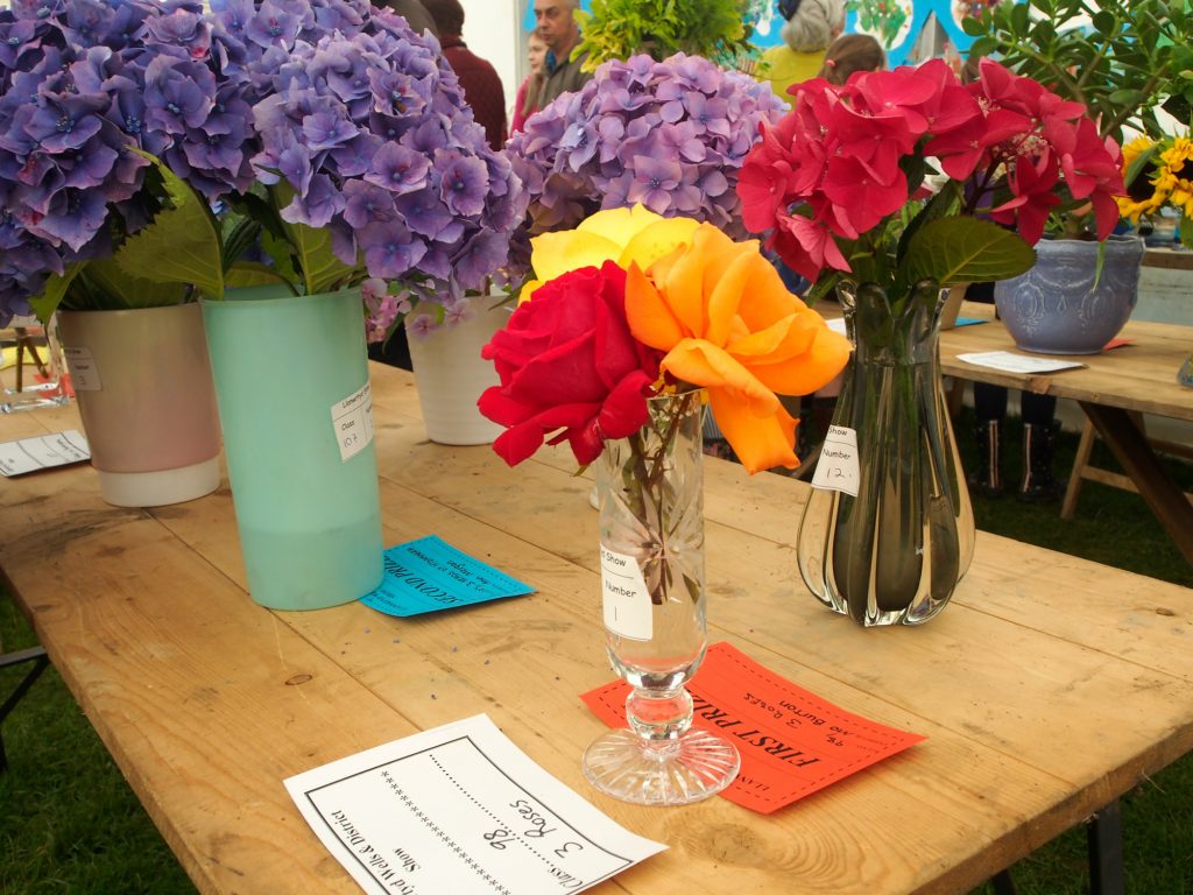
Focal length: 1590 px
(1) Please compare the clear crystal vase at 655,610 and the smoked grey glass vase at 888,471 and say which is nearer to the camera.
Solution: The clear crystal vase.
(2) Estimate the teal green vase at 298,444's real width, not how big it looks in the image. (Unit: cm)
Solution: Approx. 8.8cm.
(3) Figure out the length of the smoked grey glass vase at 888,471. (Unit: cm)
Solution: Approx. 18.7cm.
